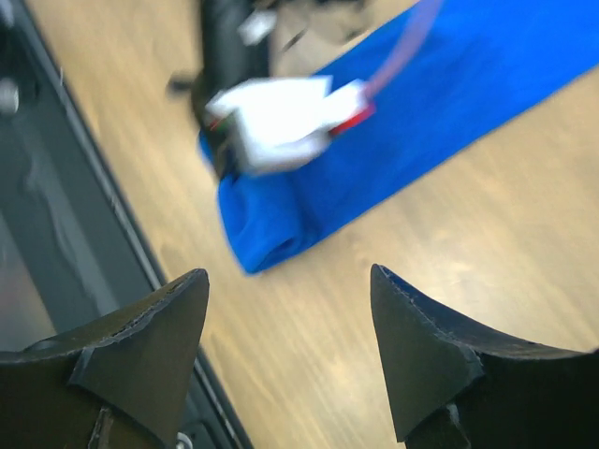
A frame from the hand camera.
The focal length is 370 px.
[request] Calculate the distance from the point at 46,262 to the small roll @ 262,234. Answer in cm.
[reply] Roughly 26.9 cm in a straight line.
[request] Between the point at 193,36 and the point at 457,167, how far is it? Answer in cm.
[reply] Straight line: 29.8 cm.
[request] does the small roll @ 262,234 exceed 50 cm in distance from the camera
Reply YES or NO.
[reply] NO
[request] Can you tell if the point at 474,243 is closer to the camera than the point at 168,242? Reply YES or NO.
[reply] YES
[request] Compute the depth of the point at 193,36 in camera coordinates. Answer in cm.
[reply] It's about 38.6 cm away.
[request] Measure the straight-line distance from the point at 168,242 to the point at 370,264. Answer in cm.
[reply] Just about 20.4 cm.
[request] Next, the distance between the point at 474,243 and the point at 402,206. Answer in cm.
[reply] approx 7.0 cm
